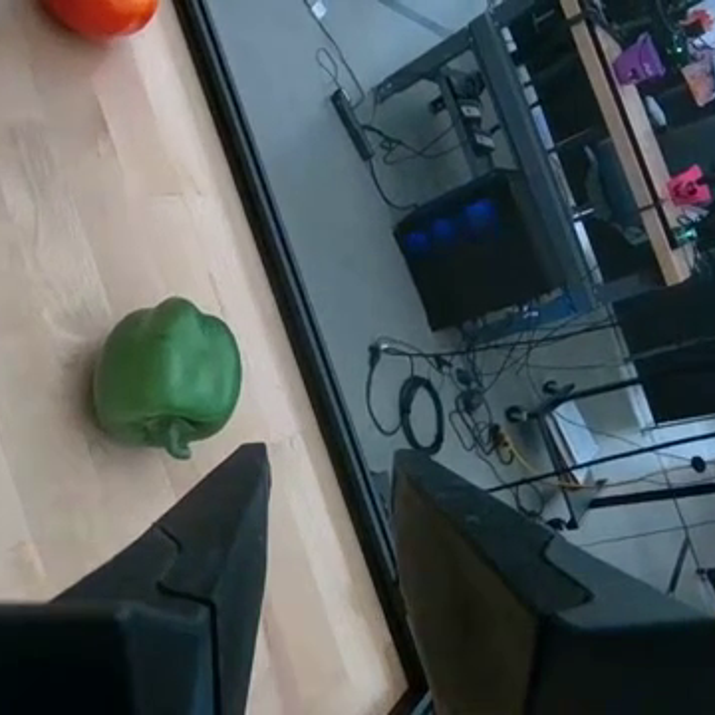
Input: to reach the green pepper seen at 167,368 do the jaws go right? Reply YES or NO.
Output: NO
Input: Would a 7 inches advance of the TCP along its approach vector fall short of the green pepper seen at 167,368? Reply YES or NO.
Output: YES
